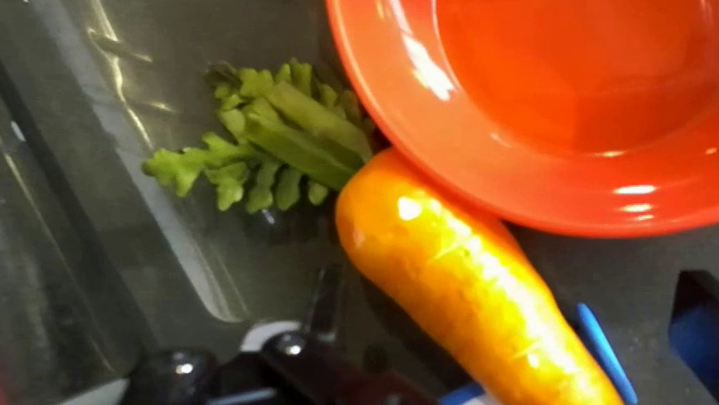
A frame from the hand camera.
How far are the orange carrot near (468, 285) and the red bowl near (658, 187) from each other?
2.2 in
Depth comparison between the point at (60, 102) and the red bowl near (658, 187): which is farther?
the point at (60, 102)
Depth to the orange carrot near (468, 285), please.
6.2 in
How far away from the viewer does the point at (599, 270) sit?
7.1 in
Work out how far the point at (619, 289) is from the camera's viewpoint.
7.0 in
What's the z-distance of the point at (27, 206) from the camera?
8.1 in
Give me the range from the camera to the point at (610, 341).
7.1 in
